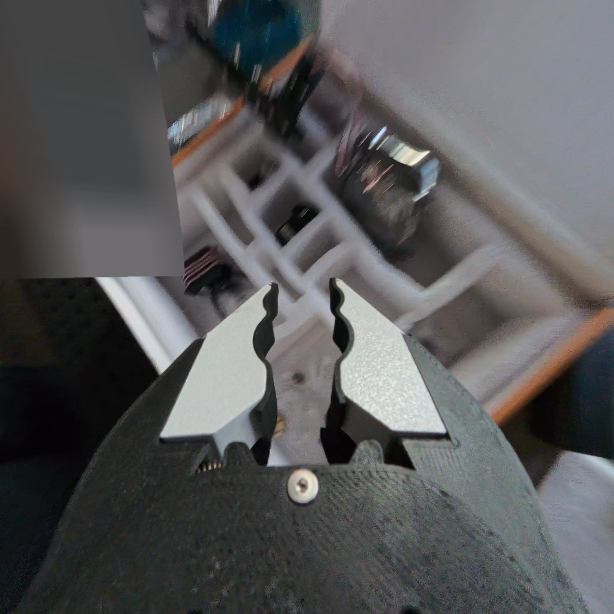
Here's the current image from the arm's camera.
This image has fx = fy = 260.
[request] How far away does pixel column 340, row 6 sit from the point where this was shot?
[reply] ~22.9 cm
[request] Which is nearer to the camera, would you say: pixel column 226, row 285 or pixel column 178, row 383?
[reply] Pixel column 178, row 383
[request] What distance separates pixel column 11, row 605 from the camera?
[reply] ~23.7 cm
